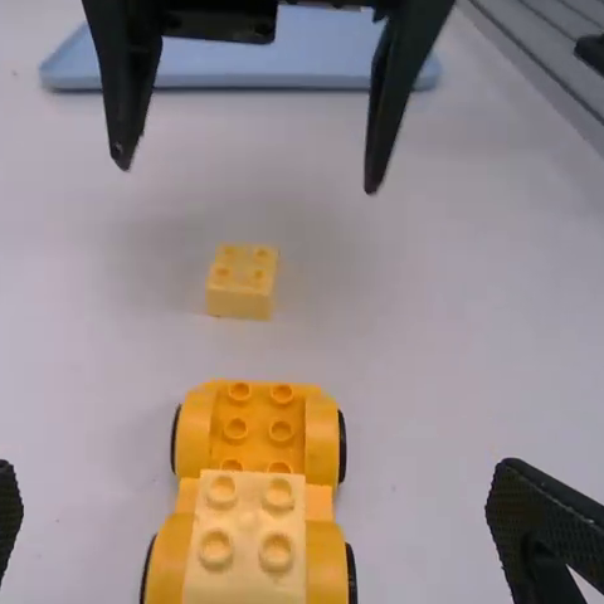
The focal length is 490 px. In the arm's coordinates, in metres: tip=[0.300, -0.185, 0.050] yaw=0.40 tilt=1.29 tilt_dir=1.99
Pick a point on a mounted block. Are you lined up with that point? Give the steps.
Mounted block: at (248, 535)
Where the gripper would land, going straight down: (271, 574)
Error right in the picture: about -0.006 m
Error up in the picture: about 0.011 m
Picture right, in the arm's axes = (cos(yaw), sin(yaw)) = (cos(0.40), sin(0.40)) = (0.921, 0.389)
Picture up, in the arm's axes = (-sin(yaw), cos(yaw)) = (-0.389, 0.921)
Move = error right * picture right + error up * picture up = -0.006 * (0.921, 0.389) + 0.011 * (-0.389, 0.921) = (-0.010, 0.008) m
Target = tip + move = (0.300, -0.185) + (-0.010, 0.008) = (0.290, -0.177) m
Distance to move = sqrt((-0.010)^2 + 0.008^2) = 0.013 m
Lined up (within 0.02 m)? 0.013 < 0.02, so yes
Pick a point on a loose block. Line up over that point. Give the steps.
Loose block: at (242, 300)
Where the gripper would land, going straight down: (271, 574)
Error right in the picture: about -0.012 m
Error up in the picture: about 0.133 m
Picture right, in the arm's axes = (cos(yaw), sin(yaw)) = (cos(0.40), sin(0.40)) = (0.921, 0.389)
Picture up, in the arm's axes = (-sin(yaw), cos(yaw)) = (-0.389, 0.921)
Move = error right * picture right + error up * picture up = -0.012 * (0.921, 0.389) + 0.133 * (-0.389, 0.921) = (-0.063, 0.118) m
Target = tip + move = (0.300, -0.185) + (-0.063, 0.118) = (0.237, -0.067) m
Distance to move = sqrt((-0.063)^2 + 0.118^2) = 0.134 m
Already lined up (within 0.02 m)? 0.134 >= 0.02, so no
